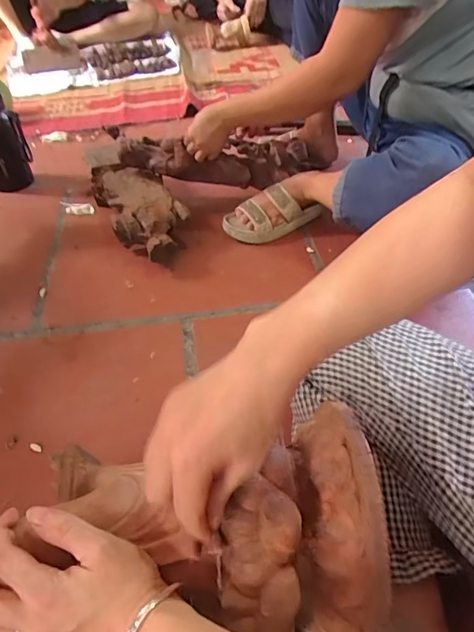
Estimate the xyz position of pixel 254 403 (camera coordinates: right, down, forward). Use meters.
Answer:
(0.010, 0.054, 0.280)

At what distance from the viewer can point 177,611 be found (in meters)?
0.284

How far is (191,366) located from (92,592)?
16.38 inches

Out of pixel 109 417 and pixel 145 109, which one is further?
pixel 145 109

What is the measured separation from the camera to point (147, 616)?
0.281 meters

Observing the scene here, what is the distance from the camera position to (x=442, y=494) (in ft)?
1.374

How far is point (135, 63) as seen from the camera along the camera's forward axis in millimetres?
1508

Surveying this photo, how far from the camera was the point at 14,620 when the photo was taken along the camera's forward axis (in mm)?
304

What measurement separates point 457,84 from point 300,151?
32.6cm

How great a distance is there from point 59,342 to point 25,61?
3.982 ft

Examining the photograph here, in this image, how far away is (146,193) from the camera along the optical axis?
87.9 centimetres

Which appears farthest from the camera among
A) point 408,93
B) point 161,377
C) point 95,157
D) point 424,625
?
point 95,157

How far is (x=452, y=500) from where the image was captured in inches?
16.25

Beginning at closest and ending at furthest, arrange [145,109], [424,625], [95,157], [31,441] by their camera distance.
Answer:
[424,625]
[31,441]
[95,157]
[145,109]

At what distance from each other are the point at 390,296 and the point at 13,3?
5.337 feet

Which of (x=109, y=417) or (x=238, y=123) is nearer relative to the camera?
(x=109, y=417)

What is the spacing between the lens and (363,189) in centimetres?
65.7

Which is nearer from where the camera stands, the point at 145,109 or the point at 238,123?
the point at 238,123

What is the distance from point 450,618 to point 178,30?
6.549ft

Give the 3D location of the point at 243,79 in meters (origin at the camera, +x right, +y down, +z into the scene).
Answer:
(0.022, -0.806, 1.565)

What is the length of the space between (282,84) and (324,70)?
72 mm

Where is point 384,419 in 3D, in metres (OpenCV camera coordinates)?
(0.148, 0.104, 0.459)

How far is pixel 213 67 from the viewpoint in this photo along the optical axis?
4.991 feet
